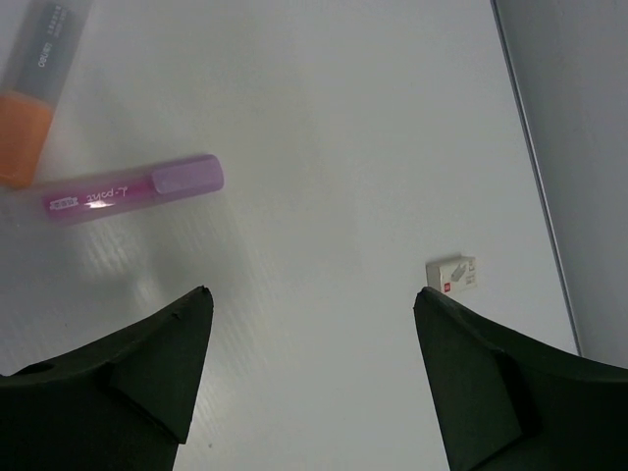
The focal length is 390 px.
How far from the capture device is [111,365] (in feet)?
0.25

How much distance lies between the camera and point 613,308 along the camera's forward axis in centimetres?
53.8

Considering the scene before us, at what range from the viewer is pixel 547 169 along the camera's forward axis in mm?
535

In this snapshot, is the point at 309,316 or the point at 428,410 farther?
the point at 428,410

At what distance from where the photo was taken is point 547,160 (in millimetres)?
531

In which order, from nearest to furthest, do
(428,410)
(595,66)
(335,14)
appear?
(335,14) → (428,410) → (595,66)

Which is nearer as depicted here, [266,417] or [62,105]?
[62,105]

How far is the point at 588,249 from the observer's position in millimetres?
534

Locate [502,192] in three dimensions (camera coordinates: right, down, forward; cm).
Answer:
(20.9, -5.4, 44.1)

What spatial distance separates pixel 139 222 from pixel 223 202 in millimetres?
54

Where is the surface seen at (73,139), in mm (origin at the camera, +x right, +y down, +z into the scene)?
(-138, -56, 213)

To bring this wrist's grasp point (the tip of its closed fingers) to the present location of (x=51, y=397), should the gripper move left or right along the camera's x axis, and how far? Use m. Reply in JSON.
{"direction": "left", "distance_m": 0.038}

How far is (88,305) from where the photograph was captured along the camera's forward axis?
8.50 inches

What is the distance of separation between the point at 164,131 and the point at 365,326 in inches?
8.35

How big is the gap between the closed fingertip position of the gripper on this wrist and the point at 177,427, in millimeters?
64

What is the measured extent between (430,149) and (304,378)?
24.0 centimetres

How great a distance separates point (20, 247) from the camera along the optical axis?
0.655 feet

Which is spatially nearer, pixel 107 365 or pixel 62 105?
pixel 107 365

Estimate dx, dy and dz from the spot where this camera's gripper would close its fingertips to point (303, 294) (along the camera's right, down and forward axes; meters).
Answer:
(-0.010, 0.020, 0.144)

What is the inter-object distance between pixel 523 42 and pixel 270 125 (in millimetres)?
410

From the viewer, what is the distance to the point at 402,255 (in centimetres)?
35.0

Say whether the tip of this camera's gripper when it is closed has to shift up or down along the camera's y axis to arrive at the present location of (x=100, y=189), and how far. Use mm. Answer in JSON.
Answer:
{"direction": "up", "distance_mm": 49}

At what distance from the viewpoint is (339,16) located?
0.32m

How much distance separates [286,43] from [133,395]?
0.902 ft

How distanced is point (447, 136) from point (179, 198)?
0.901 ft

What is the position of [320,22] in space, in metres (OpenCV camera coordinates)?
(-0.001, -0.175, 0.307)

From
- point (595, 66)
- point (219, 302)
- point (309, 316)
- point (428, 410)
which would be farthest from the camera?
point (595, 66)
